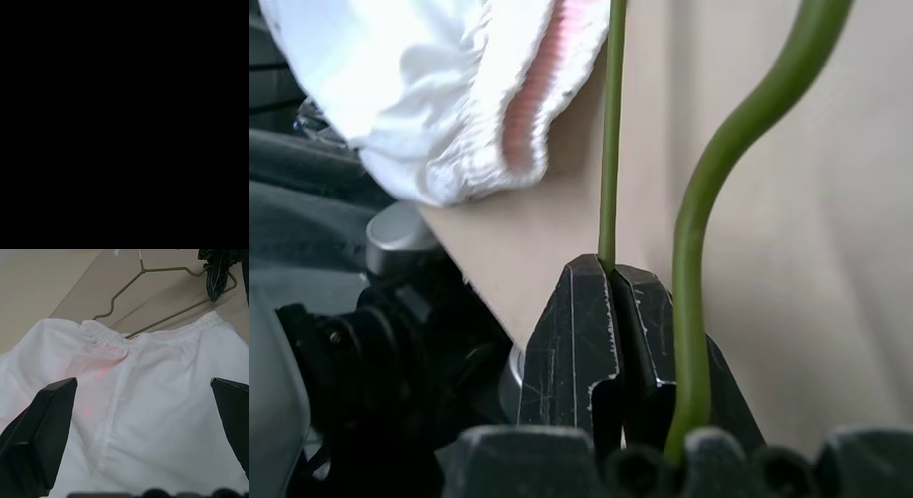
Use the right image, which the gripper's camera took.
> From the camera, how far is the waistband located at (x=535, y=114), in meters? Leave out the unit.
0.129
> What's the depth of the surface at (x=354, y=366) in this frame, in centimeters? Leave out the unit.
26.3
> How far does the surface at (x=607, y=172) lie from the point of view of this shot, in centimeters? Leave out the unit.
10.0
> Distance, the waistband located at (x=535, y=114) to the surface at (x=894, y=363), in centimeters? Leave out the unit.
11.3
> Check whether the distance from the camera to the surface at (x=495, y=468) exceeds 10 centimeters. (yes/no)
no
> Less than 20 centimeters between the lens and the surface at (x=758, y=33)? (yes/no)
yes
